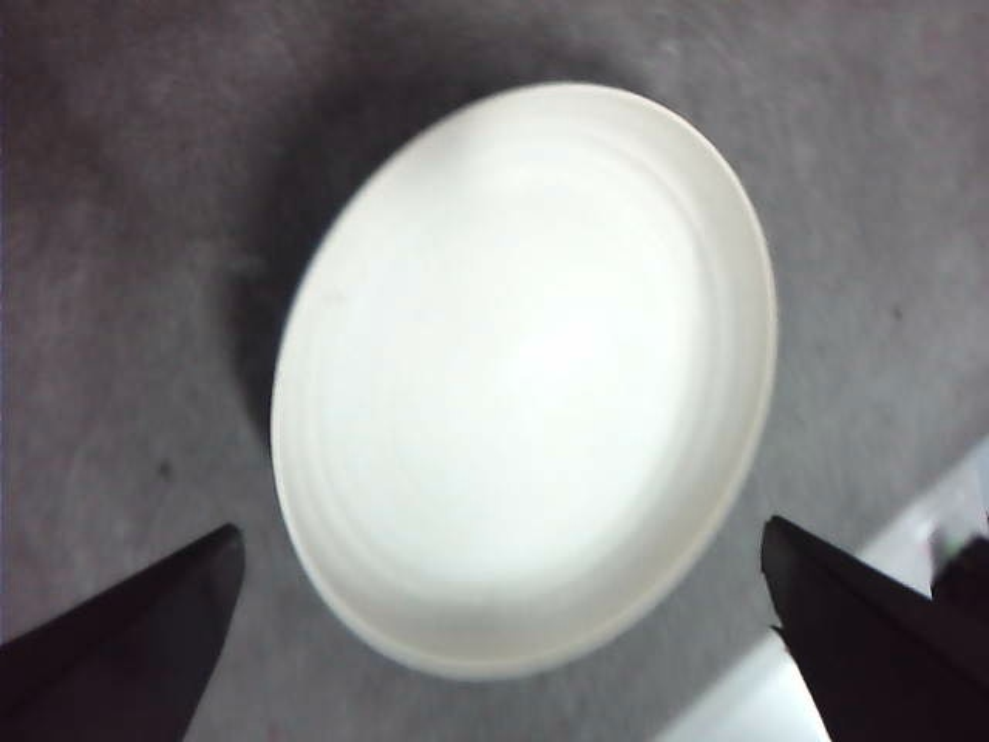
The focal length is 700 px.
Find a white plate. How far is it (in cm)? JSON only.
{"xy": [523, 379], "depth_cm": 25.7}
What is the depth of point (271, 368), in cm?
22.7
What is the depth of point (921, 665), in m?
0.081
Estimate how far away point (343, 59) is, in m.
0.216
